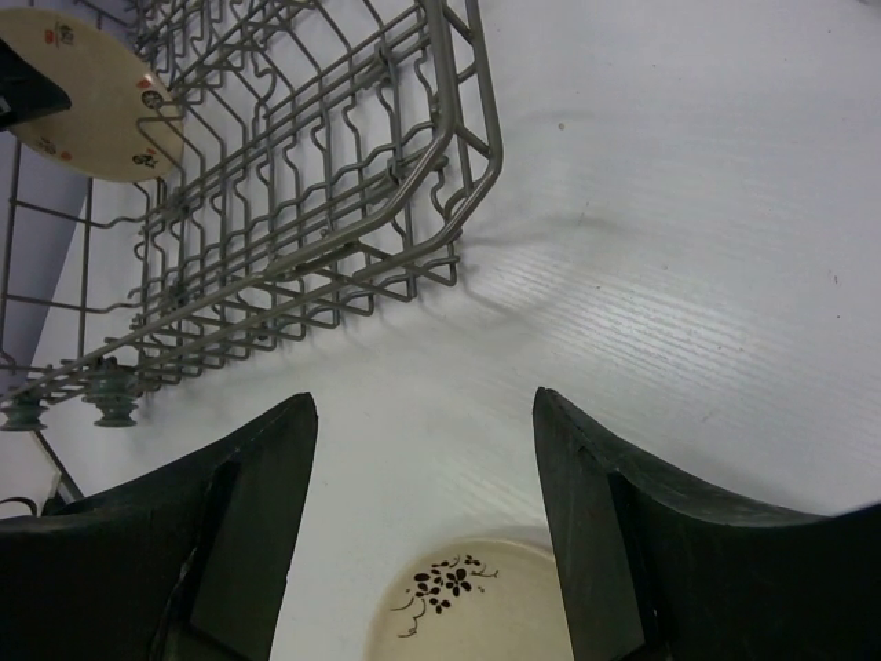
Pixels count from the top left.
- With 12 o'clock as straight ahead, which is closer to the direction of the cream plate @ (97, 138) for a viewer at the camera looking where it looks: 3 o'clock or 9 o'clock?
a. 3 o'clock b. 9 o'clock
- b
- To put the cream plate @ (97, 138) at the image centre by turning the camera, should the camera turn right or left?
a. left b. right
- a
